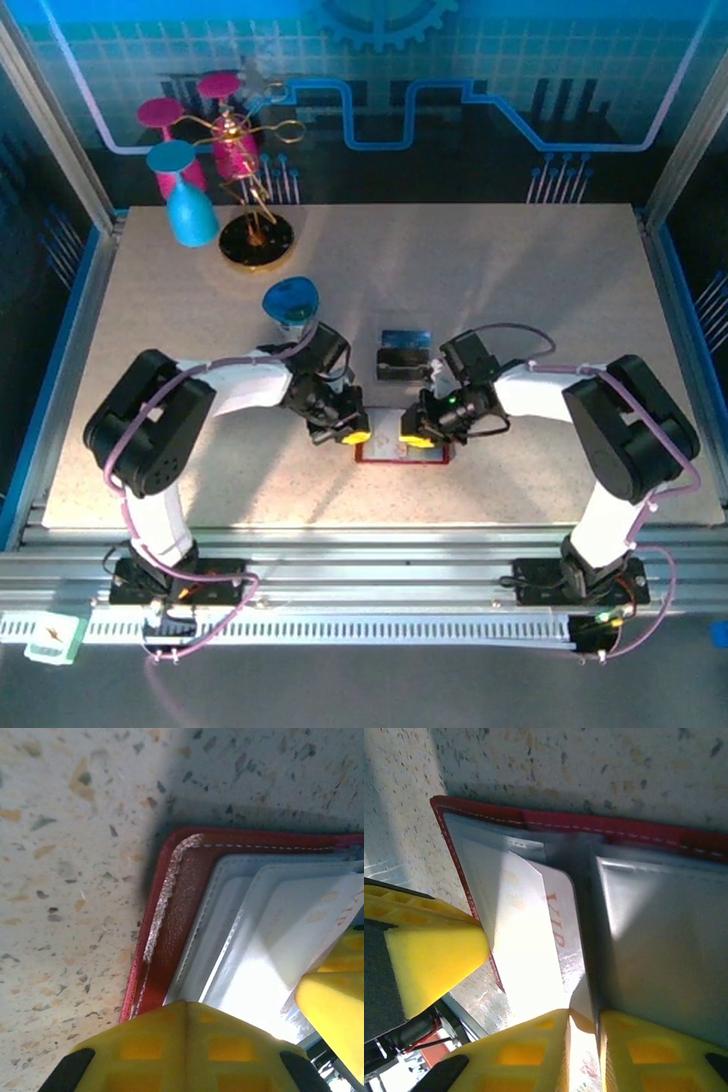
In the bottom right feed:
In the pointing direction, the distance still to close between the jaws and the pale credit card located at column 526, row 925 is 2.3 centimetres.
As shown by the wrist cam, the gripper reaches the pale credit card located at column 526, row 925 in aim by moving up.
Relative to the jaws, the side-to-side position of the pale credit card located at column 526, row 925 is 2.0 centimetres to the left.
